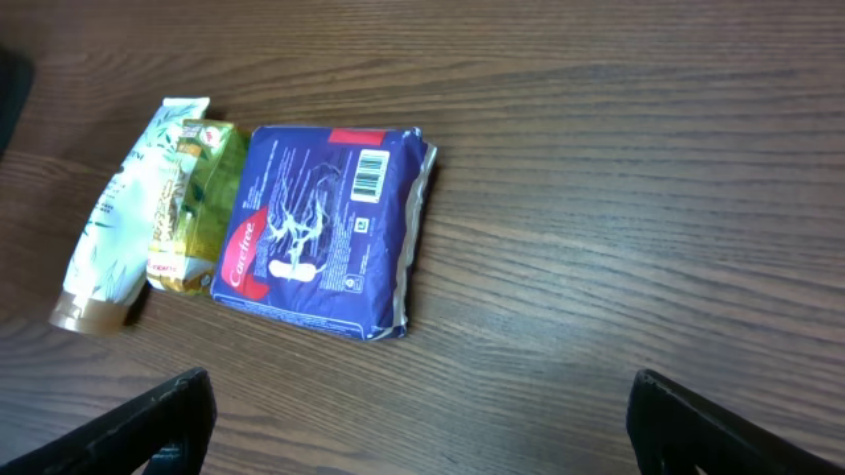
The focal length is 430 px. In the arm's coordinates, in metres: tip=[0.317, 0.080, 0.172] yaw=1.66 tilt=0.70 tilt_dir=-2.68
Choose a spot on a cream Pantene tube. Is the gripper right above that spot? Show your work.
Cream Pantene tube: pixel (107, 268)
Spot straight below the gripper: (506, 352)
Error right in the picture ≈ -0.284 m
Error up in the picture ≈ 0.056 m
Picture right, in the arm's axes = (cos(yaw), sin(yaw)) = (cos(1.66), sin(1.66)) = (-0.089, 0.996)
Picture up, in the arm's axes = (-sin(yaw), cos(yaw)) = (-0.996, -0.089)
Move = error right × picture right + error up × picture up = -0.284 × (-0.089, 0.996) + 0.056 × (-0.996, -0.089) = (-0.031, -0.288) m
Target = tip + move = (0.317, 0.080) + (-0.031, -0.288) = (0.286, -0.208) m
Length of the move = √((-0.031)² + (-0.288)²) = 0.290 m
Lined up (within 0.02 m)? 0.290 ≥ 0.02, so no
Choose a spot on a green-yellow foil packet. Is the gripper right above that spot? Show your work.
Green-yellow foil packet: pixel (201, 184)
Spot straight below the gripper: (506, 352)
Error right in the picture ≈ -0.211 m
Error up in the picture ≈ 0.116 m
Picture right, in the arm's axes = (cos(yaw), sin(yaw)) = (cos(1.66), sin(1.66)) = (-0.089, 0.996)
Picture up, in the arm's axes = (-sin(yaw), cos(yaw)) = (-0.996, -0.089)
Move = error right × picture right + error up × picture up = -0.211 × (-0.089, 0.996) + 0.116 × (-0.996, -0.089) = (-0.097, -0.220) m
Target = tip + move = (0.317, 0.080) + (-0.097, -0.220) = (0.220, -0.140) m
Length of the move = √((-0.097)² + (-0.220)²) = 0.240 m
Lined up (within 0.02 m)? 0.240 ≥ 0.02, so no
